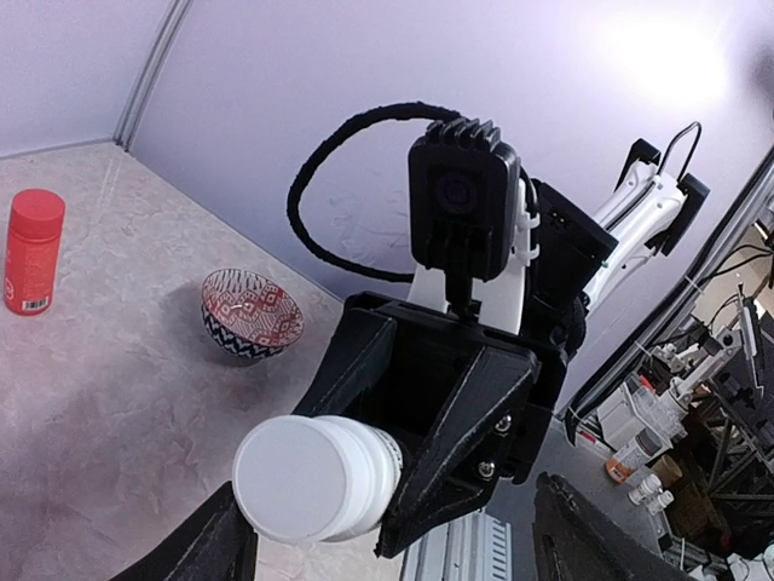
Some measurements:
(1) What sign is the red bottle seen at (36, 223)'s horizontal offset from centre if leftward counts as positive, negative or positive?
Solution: Positive.
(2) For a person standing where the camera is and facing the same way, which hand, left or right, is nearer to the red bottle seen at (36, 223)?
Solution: Left.
